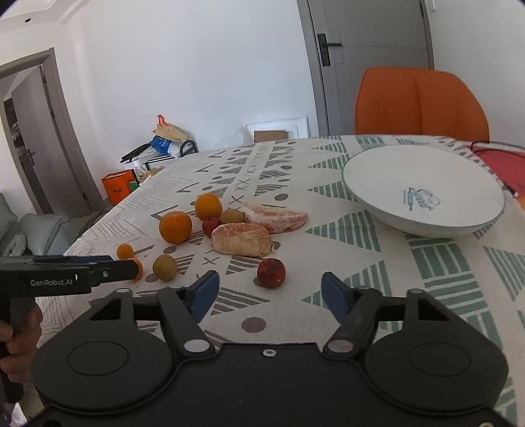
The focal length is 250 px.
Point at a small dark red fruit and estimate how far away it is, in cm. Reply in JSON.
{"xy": [270, 272], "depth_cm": 19.7}
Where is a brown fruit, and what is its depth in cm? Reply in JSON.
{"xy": [164, 266], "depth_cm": 22.4}
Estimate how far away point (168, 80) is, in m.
1.618
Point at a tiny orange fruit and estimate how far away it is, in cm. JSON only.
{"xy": [176, 226], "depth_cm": 26.8}
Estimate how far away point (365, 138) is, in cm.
46.9
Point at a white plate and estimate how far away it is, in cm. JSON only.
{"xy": [422, 190], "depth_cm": 26.9}
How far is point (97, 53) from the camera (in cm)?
150.0
